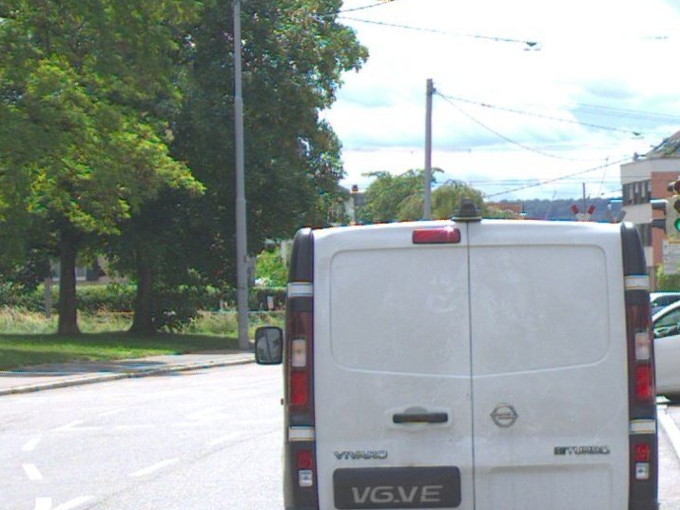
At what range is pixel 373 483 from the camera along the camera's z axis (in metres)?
15.5

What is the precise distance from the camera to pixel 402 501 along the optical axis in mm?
15603

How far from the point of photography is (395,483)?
50.8 ft

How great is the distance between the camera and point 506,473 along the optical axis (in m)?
15.5

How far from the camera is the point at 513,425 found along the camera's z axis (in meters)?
15.5
